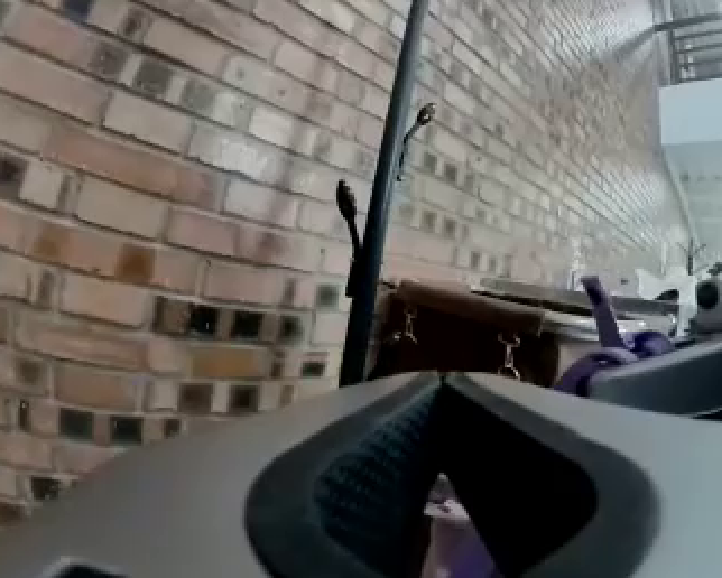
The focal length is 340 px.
Checking: how far is the spot located at <389, 173> from my camera right now?
Approximately 35.5 centimetres.

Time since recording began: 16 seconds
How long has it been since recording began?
It has been 16 seconds since recording began.

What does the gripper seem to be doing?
Reaching toward a rack with a bag

Which one is less deep in the scene, the spot at <469, 61> or the spot at <655, 341>?
The spot at <655, 341>.

If I'm looking through this camera, how far away is the spot at <559, 236>?
Approximately 106.9 centimetres.

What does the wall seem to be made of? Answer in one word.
Brick

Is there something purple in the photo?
Yes, on the right side.

